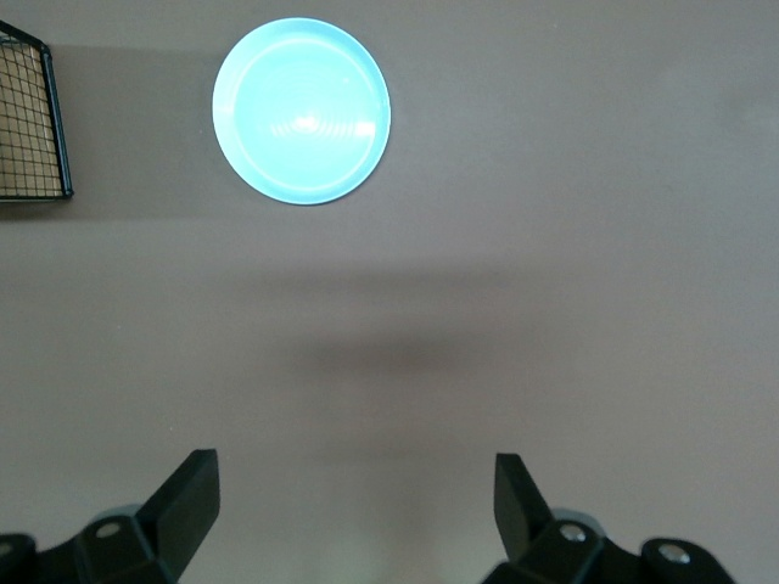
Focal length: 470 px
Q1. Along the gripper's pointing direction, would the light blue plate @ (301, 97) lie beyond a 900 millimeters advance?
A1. No.

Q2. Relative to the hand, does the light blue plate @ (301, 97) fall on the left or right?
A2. With respect to the fingers, the light blue plate @ (301, 97) is located on the left.

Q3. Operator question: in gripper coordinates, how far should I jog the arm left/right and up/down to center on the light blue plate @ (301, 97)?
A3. To line the gripper up with the light blue plate @ (301, 97) in its own frame, it should move 83 millimeters left and 229 millimeters up.

